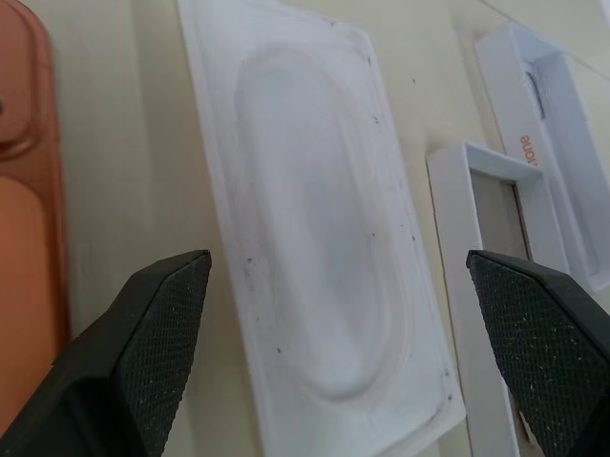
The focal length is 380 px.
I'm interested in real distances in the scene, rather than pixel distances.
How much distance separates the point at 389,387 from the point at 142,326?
0.380 feet

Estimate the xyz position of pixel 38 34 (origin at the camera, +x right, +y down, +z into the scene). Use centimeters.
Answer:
(-6.7, -4.9, 9.4)

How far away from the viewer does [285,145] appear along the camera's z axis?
0.146 m

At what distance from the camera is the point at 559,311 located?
65mm

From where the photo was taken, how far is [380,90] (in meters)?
0.190

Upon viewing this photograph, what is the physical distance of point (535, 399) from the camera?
7.2 centimetres

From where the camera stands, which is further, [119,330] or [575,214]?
[575,214]

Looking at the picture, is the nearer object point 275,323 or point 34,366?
point 34,366

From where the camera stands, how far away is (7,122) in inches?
3.34

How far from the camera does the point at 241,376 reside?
0.108 m

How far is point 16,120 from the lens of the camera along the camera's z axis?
8.6 cm

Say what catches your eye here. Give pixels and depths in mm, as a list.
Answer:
- flat white insert [316,218]: 146 mm

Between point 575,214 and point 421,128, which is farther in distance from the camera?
point 575,214

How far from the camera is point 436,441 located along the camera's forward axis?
0.157 meters

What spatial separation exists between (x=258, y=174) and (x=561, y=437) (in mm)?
108

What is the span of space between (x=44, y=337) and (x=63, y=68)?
75mm

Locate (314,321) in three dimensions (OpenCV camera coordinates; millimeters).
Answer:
(3, 33, 133)

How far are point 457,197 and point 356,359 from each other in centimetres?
9.2
